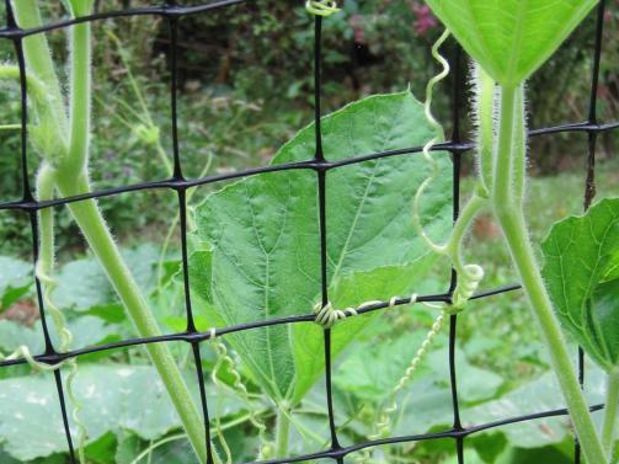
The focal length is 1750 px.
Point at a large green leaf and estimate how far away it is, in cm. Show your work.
Pixel: (287, 236)
Endpoints: (230, 342), (422, 111)
Size in the image = sqrt((422 - 230)^2 + (342 - 111)^2) = 300 px
Actual size ≈ 11.0 cm
Depth = focal length * actual size / size in the image = 1750 * 11.0 / 300 = 64.2 cm
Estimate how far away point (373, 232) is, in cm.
64.8
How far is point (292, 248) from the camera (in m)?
0.643
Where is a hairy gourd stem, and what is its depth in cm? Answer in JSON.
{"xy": [583, 432], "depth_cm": 60.5}
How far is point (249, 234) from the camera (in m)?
0.643
